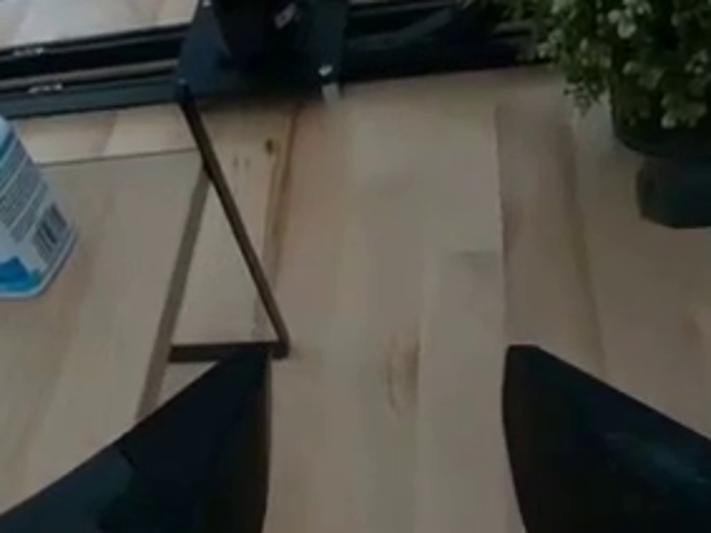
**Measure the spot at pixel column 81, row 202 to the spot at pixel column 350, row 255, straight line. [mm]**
198 mm

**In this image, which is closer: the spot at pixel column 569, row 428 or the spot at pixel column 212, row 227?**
The spot at pixel column 569, row 428

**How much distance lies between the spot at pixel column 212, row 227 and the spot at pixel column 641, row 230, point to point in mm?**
260 mm

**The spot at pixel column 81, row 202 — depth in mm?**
323 mm

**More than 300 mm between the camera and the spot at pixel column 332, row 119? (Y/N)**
Y

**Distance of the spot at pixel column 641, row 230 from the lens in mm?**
464 mm

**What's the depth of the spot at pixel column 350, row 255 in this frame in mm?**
488 mm

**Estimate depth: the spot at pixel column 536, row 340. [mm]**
428 mm

